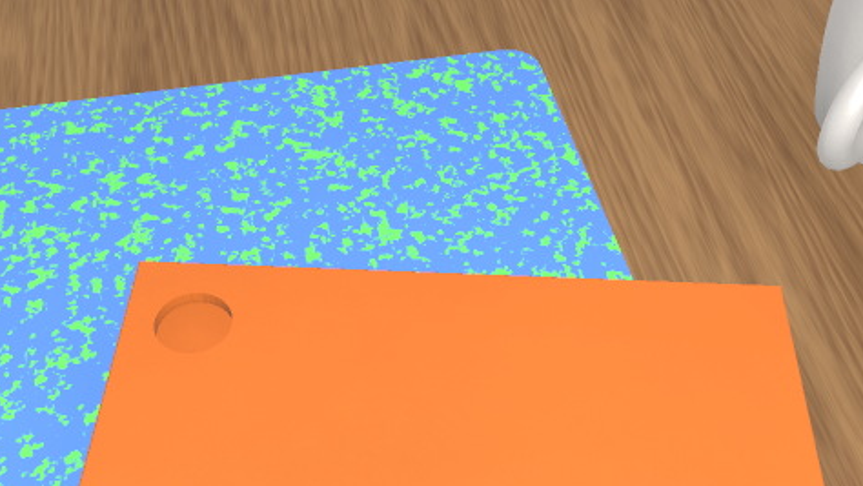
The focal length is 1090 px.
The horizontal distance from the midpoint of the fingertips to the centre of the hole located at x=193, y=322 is 148 millimetres.
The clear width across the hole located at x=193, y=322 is 20 millimetres.
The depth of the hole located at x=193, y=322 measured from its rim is 4 millimetres.
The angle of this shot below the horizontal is 47 deg.
